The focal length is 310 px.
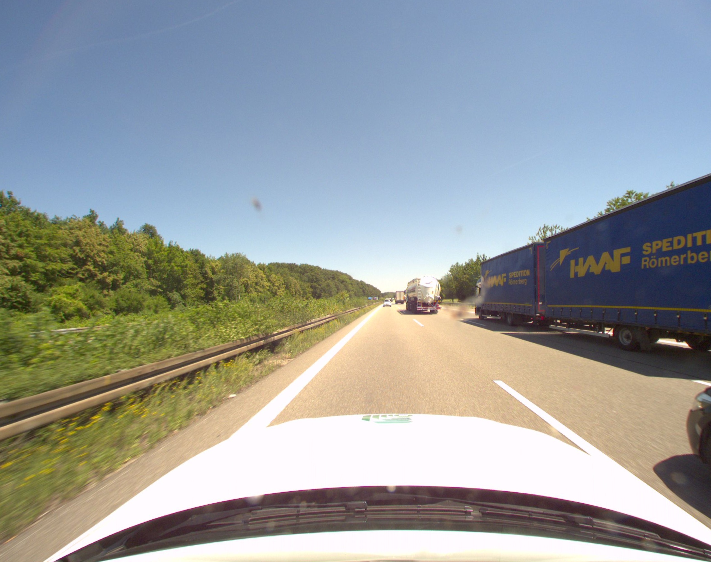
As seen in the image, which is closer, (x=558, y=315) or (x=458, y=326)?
(x=558, y=315)

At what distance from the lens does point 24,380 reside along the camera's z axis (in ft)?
11.3

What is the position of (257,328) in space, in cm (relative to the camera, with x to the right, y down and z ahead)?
(-232, 116, 778)

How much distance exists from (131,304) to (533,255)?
40329 mm

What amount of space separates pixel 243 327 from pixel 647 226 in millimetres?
10182

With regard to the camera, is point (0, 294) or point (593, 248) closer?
point (593, 248)

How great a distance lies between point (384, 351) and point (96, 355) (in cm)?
637

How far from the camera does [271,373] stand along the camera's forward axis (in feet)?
22.3

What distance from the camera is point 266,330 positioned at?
816 cm

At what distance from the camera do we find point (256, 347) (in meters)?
8.27

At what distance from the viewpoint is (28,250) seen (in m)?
34.4

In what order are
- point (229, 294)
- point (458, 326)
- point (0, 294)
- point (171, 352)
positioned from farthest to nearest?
1. point (229, 294)
2. point (0, 294)
3. point (458, 326)
4. point (171, 352)

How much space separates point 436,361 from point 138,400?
572 cm

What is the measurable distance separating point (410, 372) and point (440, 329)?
941cm

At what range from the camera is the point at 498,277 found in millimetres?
17506

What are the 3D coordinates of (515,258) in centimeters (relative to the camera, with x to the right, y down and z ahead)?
(822, -112, 1536)

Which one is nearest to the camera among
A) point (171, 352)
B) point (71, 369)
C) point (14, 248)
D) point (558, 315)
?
point (71, 369)

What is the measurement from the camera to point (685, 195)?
6369 mm

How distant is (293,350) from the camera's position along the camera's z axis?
8.61 metres

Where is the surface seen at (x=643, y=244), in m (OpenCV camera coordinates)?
(7.42, -0.94, 7.45)

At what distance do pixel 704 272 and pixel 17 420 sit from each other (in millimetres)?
10604

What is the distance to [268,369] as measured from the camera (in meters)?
6.86

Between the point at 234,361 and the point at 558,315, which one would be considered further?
the point at 558,315
